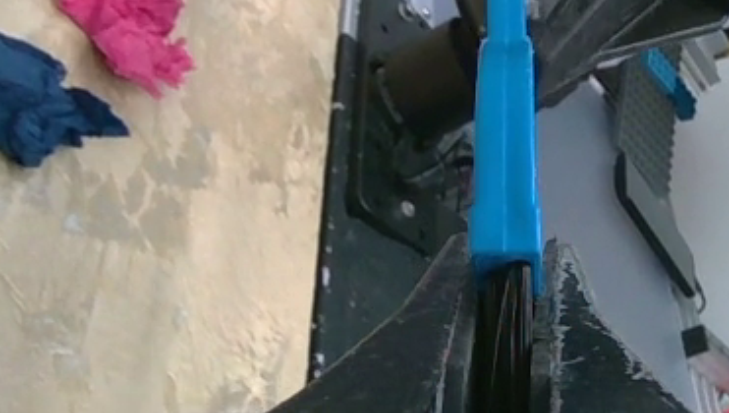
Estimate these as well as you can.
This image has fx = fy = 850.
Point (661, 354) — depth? 758 millimetres
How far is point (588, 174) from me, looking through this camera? 785 millimetres
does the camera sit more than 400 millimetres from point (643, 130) yes
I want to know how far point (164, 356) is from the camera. 344 millimetres
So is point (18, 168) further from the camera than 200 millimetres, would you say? yes
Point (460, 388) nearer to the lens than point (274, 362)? yes
